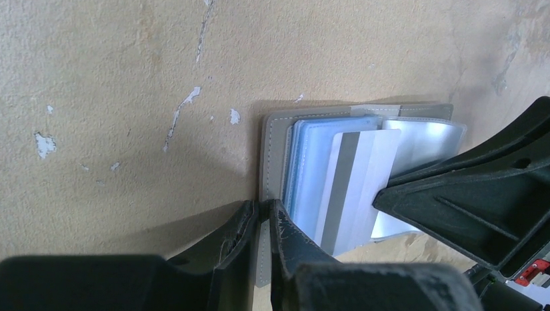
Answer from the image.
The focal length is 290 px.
| point (209, 250)/point (479, 230) closer to camera | Point (209, 250). |
| true distance point (359, 160) to point (479, 230) | 9 cm. |
| point (359, 160) depth estimate | 17 cm. |
| point (450, 36) range from camera | 20 cm. |
| point (523, 98) rearward offset from point (216, 20) | 19 cm. |
| depth to point (123, 134) | 11 cm. |
| point (123, 134) → point (523, 98) length | 39 cm. |
| 3D dist point (209, 250) to point (450, 36) | 22 cm. |
